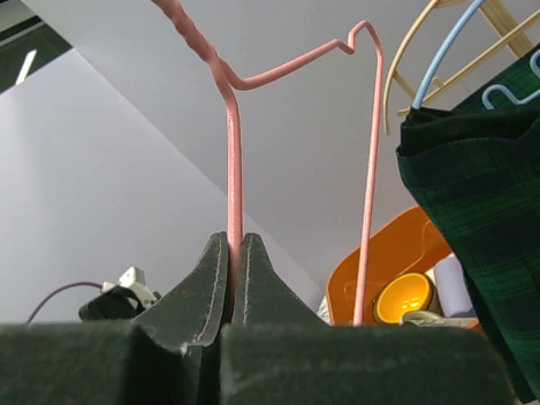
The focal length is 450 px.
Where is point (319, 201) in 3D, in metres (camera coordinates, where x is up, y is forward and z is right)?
(0.002, 1.084, 0.117)

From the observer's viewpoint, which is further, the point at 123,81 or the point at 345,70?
the point at 123,81

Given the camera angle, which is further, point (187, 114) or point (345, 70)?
point (187, 114)

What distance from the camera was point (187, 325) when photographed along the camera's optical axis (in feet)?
0.251

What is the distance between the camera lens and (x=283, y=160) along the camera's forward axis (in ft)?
3.416

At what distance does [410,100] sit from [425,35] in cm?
11.8

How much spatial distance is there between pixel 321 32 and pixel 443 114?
429mm

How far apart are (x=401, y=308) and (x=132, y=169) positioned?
2.204 ft

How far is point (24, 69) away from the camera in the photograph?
285.4 cm

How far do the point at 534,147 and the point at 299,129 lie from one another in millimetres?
606

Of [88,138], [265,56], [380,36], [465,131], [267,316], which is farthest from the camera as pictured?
[88,138]

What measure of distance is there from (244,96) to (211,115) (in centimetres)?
11.5

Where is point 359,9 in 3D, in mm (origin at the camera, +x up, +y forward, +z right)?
(318, 735, 148)

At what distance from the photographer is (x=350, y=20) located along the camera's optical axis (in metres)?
0.754

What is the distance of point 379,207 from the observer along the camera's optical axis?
101.5cm

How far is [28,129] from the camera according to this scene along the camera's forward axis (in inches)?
37.50

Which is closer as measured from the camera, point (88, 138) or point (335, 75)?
point (335, 75)

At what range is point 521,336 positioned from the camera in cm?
48.6

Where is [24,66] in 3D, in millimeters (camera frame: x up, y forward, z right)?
(892, 2859, -1606)

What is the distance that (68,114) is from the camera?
1.017 meters

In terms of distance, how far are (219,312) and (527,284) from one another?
464 millimetres

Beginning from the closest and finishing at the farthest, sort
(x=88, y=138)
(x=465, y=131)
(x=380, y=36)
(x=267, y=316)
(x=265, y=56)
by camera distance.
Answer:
1. (x=267, y=316)
2. (x=465, y=131)
3. (x=380, y=36)
4. (x=265, y=56)
5. (x=88, y=138)

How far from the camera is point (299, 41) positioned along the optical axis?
819 millimetres
